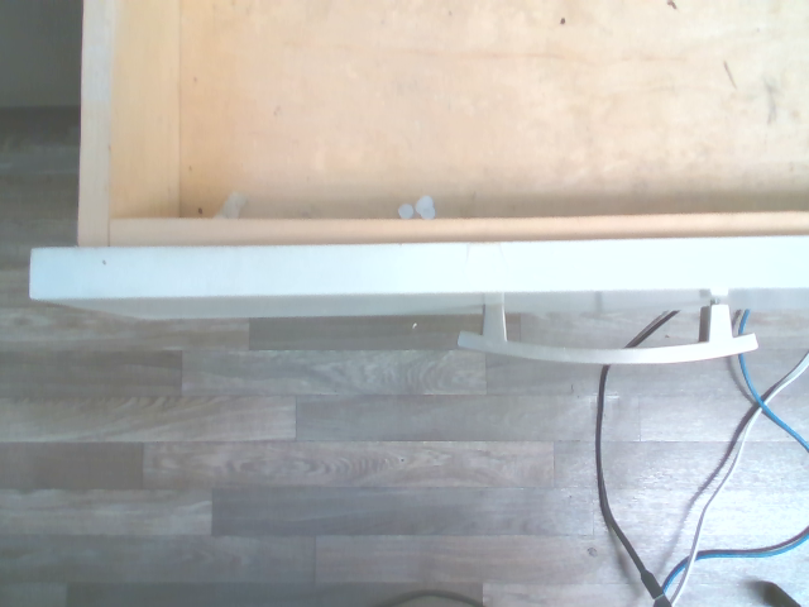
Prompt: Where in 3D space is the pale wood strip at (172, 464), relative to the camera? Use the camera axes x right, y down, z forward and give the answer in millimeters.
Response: [-339, 232, 1126]

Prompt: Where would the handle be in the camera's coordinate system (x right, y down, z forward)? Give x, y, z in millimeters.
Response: [143, 16, 352]

